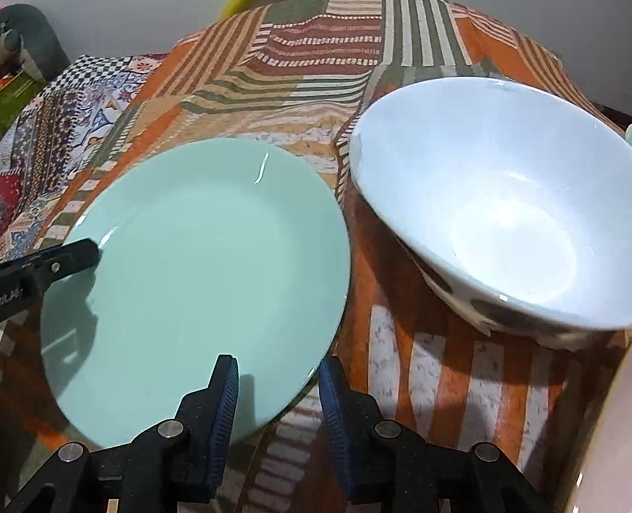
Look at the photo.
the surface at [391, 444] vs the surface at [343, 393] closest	the surface at [391, 444]
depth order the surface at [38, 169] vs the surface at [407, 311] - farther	the surface at [38, 169]
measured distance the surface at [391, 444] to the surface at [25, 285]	6 inches
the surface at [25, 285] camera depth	4 inches
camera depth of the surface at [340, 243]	6 inches
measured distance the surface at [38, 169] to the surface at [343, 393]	31 inches
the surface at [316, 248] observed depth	6 inches
